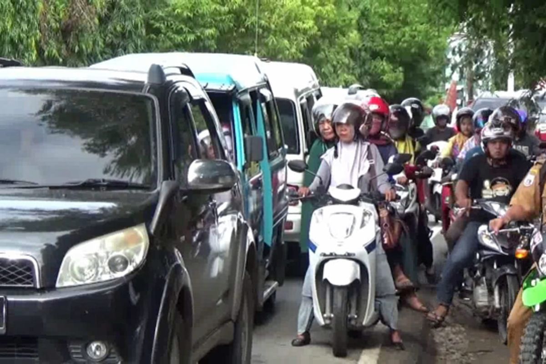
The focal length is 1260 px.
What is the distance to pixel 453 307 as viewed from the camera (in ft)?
42.2

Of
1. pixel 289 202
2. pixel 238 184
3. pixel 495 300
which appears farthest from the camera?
pixel 289 202

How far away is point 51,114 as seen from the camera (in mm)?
6637

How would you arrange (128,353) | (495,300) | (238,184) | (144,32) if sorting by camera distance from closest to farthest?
(128,353) → (238,184) → (495,300) → (144,32)

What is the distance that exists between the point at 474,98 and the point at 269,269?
500 inches

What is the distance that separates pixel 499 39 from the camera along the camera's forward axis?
445 inches

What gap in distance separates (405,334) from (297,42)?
66.1 ft

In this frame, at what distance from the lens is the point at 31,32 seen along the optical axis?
2291cm

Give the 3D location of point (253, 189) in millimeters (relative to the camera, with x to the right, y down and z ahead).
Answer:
(-163, 66, 10391)

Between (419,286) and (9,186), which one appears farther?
(419,286)

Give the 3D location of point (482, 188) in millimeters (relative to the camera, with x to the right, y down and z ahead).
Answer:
(1821, 57, 10938)

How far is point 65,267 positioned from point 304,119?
31.0 feet

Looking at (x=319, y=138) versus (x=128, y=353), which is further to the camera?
(x=319, y=138)

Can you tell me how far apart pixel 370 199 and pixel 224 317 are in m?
2.51

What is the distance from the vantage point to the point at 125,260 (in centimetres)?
568

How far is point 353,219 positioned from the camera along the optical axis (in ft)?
30.8

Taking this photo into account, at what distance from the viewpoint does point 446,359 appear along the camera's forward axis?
10.4 metres

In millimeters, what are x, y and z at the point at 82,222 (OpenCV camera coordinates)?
(-859, 184, 5680)

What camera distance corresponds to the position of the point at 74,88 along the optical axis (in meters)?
6.81

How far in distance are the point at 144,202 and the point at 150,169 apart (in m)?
0.45

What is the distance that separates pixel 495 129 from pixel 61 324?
19.7 feet

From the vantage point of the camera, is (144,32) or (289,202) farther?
(144,32)

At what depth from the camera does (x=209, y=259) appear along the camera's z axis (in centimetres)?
705
